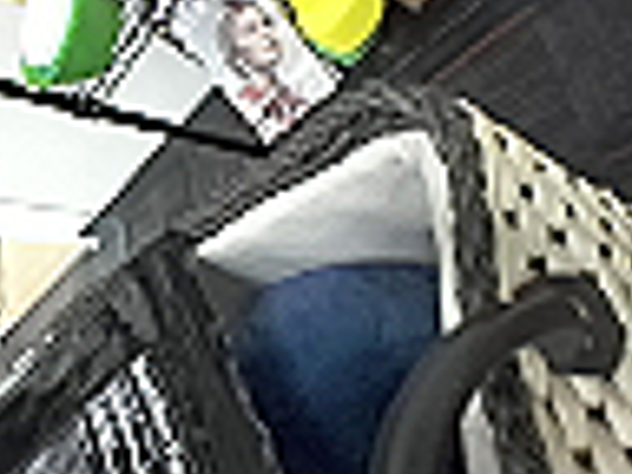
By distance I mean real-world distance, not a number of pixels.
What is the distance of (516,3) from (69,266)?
2024mm

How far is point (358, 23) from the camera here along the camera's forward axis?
861 mm

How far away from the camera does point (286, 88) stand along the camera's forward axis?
3.309 feet

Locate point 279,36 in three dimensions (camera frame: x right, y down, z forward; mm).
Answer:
(-62, -336, 972)

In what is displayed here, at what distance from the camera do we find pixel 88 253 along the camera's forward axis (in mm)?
2261

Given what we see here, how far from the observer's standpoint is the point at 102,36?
76.5cm

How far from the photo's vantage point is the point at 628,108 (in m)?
0.854

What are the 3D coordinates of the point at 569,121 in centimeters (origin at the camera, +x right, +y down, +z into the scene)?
(38.8, -17.6, 91.3)

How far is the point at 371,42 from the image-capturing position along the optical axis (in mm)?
962

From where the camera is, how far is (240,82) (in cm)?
103.5

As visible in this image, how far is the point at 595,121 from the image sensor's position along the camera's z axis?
2.902 ft

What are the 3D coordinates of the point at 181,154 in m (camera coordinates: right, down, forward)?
(-0.425, -0.258, 1.795)

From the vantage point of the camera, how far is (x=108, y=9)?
2.505 ft
